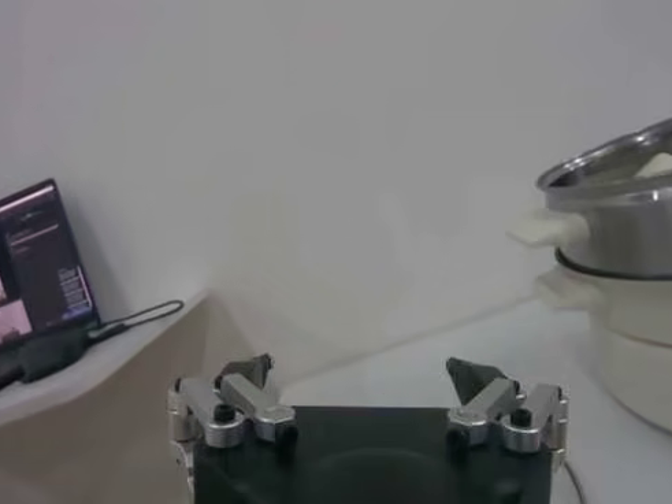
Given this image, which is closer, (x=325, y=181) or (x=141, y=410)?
(x=325, y=181)

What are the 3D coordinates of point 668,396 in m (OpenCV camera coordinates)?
(0.257, 0.111, 0.339)

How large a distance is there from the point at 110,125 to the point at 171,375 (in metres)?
0.44

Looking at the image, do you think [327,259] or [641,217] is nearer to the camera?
[641,217]

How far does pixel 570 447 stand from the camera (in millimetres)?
399

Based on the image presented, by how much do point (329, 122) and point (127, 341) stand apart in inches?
16.65

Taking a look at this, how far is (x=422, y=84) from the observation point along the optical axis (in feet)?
2.22

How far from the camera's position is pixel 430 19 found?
65.9 cm

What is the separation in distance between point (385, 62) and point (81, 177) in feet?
1.76

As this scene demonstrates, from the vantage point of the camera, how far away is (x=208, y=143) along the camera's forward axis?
0.73 metres

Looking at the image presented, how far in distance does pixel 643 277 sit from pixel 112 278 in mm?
772

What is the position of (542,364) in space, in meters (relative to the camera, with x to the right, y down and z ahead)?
(0.249, 0.136, 0.536)

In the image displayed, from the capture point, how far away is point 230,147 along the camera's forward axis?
72.6 centimetres

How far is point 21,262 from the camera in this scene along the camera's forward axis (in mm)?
771

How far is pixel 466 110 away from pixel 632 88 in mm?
239

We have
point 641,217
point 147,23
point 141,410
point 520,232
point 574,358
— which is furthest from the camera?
point 141,410

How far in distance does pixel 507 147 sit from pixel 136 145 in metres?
0.59

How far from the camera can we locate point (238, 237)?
29.57 inches

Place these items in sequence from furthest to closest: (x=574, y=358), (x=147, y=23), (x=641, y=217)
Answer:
(x=147, y=23) > (x=574, y=358) > (x=641, y=217)

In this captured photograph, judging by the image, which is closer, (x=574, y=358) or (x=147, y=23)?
(x=574, y=358)

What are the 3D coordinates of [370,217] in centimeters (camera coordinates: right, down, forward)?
(5.5, -5.6, 72.1)

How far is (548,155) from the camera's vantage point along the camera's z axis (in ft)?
2.21

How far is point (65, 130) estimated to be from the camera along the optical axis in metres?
0.75
